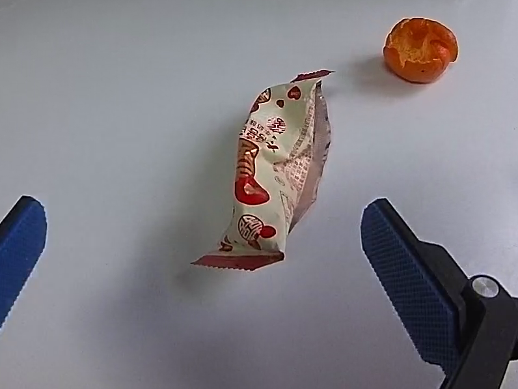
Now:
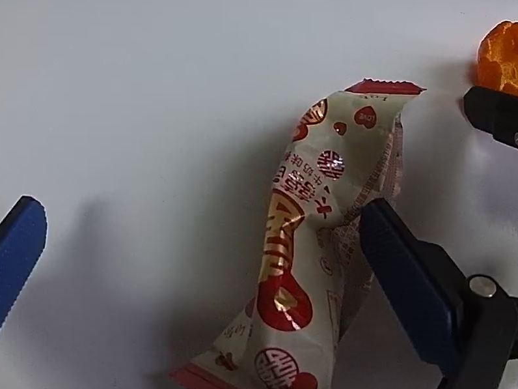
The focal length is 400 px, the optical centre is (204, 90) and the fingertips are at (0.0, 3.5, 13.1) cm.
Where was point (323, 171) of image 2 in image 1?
[271, 128]
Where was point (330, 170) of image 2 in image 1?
[276, 128]
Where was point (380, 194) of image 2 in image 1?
[313, 143]
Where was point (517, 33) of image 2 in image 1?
[414, 25]
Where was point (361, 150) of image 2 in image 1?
[294, 113]
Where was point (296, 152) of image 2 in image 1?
[252, 118]
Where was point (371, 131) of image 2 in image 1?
[298, 101]
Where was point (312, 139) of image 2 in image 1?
[261, 111]
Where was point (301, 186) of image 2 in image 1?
[257, 135]
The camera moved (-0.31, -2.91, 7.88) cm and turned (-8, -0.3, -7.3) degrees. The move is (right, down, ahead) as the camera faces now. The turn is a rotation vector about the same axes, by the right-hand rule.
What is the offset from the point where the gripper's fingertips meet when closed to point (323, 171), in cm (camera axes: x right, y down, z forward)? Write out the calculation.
Match in image 1: (271, 128)
Lens distortion: small
Corrected for the turn = (271, 128) rotated by (8, 0.3, 7.3) degrees = (271, 80)
Parallax in y = 80 - 171 = -91 px
Pixels from centre = 80 - 90 = -10 px
Depth = (focal length * move down - pixels from centre * move ahead) / parallax = (400 * (-2.91) - (-10) * 7.88) / (-91) = (-1164 - (-78.8)) / (-91) = -1085.2 / (-91) = 11.9 cm
Right of the camera ~ 3.7 cm
Down from the camera ~ 2.5 cm
From the fingertips = (right, down, depth) - fingertips = (3.7, 2.5, 11.9) - (0.0, 3.5, 13.1) = (3.7, -1.0, -1.2) cm
Would closing now pinch that exact spot? maybe
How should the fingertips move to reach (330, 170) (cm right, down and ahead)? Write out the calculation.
Match in image 1: (276, 128)
Lens distortion: small
Corrected for the turn = (276, 128) rotated by (8, 0.3, 7.3) degrees = (276, 81)
Parallax in y = 81 - 170 = -89 px
Pixels from centre = 81 - 90 = -9 px
Depth = (focal length * move down - pixels from centre * move ahead) / parallax = (400 * (-2.91) - (-9) * 7.88) / (-89) = (-1164 - (-70.92)) / (-89) = -1093.08 / (-89) = 12.3 cm
Right of the camera ~ 4.0 cm
Down from the camera ~ 2.6 cm
From the fingertips = (right, down, depth) - fingertips = (4.0, 2.6, 12.3) - (0.0, 3.5, 13.1) = (4.0, -0.9, -0.8) cm
Would closing now pinch that exact spot? maybe
